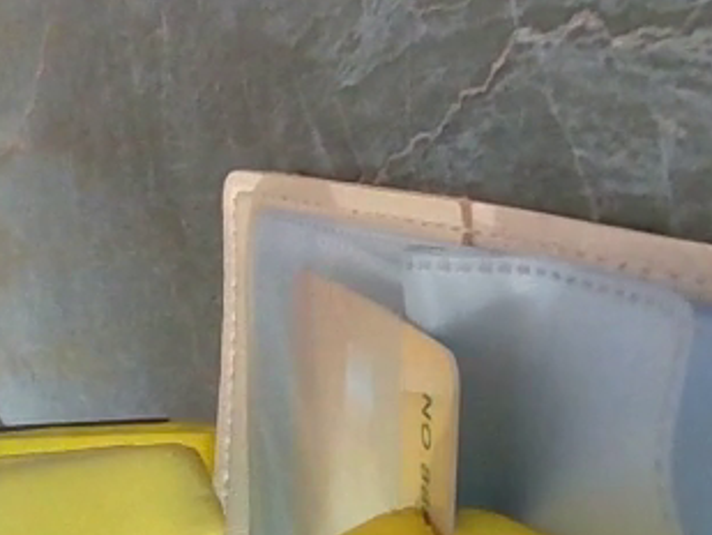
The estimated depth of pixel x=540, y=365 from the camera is 9.3 cm.
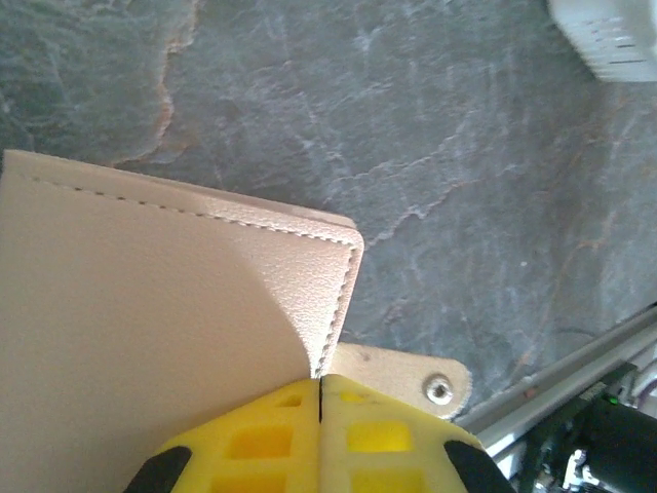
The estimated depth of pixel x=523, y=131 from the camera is 18.0 cm.
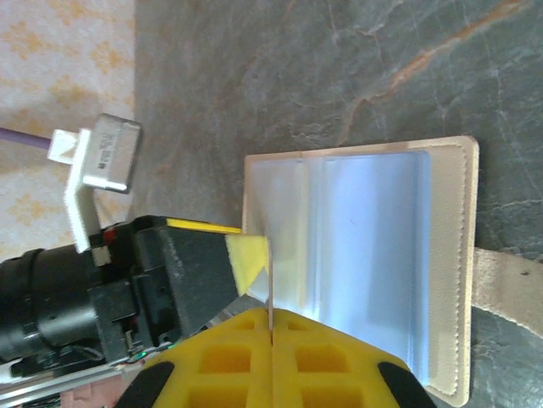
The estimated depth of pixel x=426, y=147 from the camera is 13.4 cm.
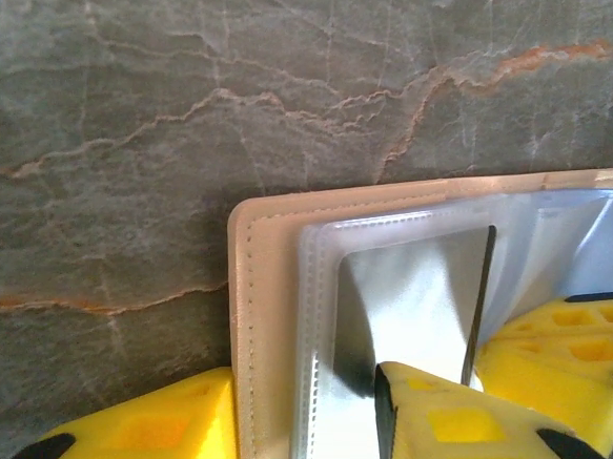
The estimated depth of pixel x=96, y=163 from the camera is 6.8 cm.
